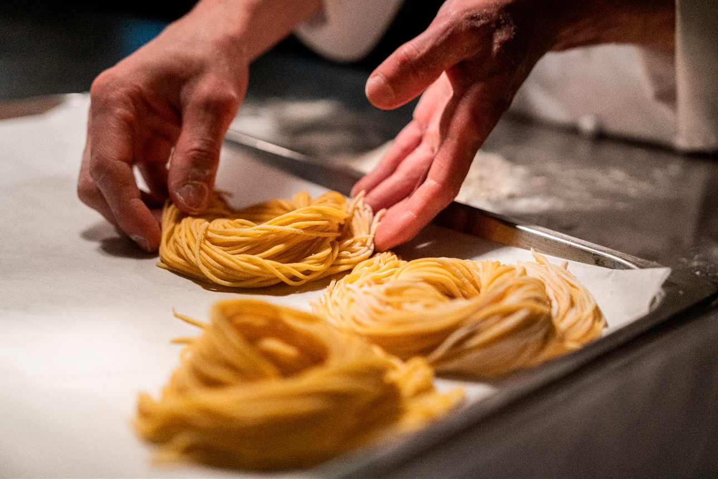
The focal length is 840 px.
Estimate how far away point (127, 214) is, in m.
0.491
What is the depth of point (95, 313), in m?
0.428
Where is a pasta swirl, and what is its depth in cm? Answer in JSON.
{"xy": [284, 391], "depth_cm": 33.2}
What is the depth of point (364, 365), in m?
0.342
